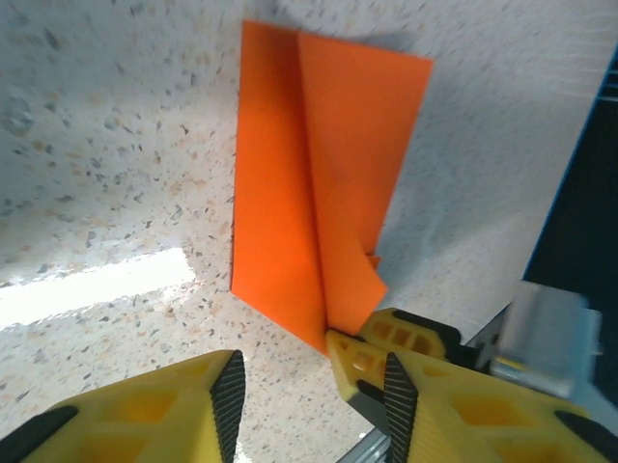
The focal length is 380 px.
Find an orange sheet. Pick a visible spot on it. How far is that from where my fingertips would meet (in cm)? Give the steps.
Where the fingertips would meet: pixel (314, 368), depth: about 9.3 cm
Orange sheet: pixel (329, 105), depth: about 15.7 cm
Ahead = object depth - fingertip depth = 15.7 - 9.3 = 6.4 cm
Right of the fingertips: about 0.7 cm
Down from the fingertips: about -8.7 cm
Distance = sqrt(ahead^2 + right^2 + down^2) = sqrt(6.4^2 + 0.7^2 + (-8.7)^2) = 10.8 cm
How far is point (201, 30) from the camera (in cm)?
10.9
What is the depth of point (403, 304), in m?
0.29
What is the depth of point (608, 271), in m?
0.59
